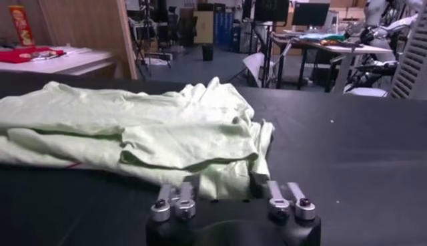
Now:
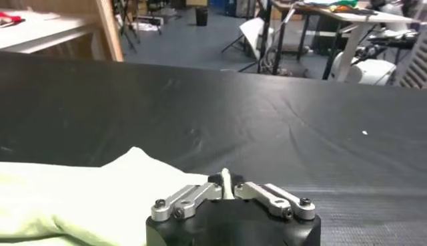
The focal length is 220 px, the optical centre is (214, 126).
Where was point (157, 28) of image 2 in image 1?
[166, 62]
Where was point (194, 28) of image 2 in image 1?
[201, 63]
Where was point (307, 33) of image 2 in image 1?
[306, 65]
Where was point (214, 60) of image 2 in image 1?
hidden
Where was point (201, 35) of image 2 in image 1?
[208, 68]
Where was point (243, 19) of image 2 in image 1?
[246, 54]
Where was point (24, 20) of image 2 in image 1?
[65, 53]
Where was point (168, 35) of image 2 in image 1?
[177, 69]
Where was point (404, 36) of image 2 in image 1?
[387, 64]
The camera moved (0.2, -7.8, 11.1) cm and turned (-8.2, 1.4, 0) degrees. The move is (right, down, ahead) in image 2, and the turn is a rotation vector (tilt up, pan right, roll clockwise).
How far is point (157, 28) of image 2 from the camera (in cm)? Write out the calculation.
Same point in image 1: (166, 62)
Lens distortion: small
Corrected for the turn = (166, 62) rotated by (8.2, -1.4, 0) degrees = (158, 26)
Disparity in y = 26 - 28 = -2 px, too small to triangulate
Estimated depth ~ 421.3 cm
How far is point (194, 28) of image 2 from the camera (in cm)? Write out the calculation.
Same point in image 1: (201, 63)
Lens distortion: small
Corrected for the turn = (201, 63) rotated by (8.2, -1.4, 0) degrees = (195, 27)
Disparity in x = 195 - 194 = 1 px, too small to triangulate
Estimated depth ~ 451.8 cm
